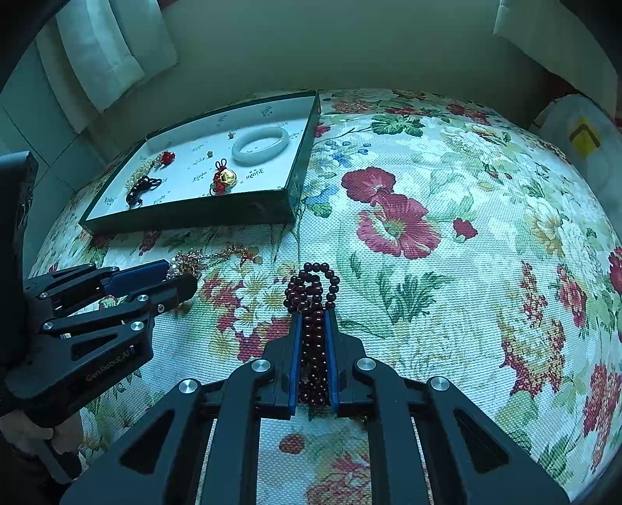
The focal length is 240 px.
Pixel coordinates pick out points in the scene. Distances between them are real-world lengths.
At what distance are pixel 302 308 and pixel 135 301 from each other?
9.4 cm

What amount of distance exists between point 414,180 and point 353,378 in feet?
0.587

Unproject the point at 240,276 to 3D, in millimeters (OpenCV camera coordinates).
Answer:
(-52, 12, 164)

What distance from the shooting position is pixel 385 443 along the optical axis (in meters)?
0.043

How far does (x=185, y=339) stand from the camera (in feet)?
0.468

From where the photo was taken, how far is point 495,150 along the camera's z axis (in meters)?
0.207

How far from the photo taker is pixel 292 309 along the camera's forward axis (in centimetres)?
13.2

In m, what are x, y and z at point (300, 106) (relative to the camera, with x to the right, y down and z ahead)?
(-0.018, -0.210, 0.277)

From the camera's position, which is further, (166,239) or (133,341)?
(166,239)

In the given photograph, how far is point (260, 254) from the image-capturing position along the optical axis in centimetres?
17.2

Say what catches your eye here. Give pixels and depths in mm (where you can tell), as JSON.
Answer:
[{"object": "floral tablecloth", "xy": [446, 272], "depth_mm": 141}, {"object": "dark red bead bracelet", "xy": [314, 307]}]

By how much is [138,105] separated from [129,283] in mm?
692

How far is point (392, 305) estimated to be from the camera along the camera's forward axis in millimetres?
136

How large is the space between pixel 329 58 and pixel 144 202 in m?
0.469

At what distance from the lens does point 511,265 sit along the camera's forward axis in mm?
133

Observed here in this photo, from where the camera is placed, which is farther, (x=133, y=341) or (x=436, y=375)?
(x=436, y=375)

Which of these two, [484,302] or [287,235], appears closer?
[484,302]

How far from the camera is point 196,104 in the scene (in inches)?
18.67
